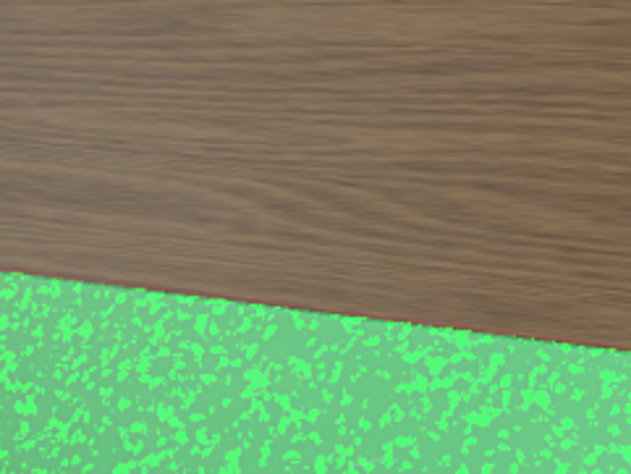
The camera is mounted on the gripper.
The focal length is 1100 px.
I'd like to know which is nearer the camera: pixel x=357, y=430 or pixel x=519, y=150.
Pixel x=357, y=430
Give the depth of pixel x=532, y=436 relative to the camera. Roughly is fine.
34 cm
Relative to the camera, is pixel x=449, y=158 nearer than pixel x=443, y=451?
No
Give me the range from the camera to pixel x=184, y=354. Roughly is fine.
41 cm
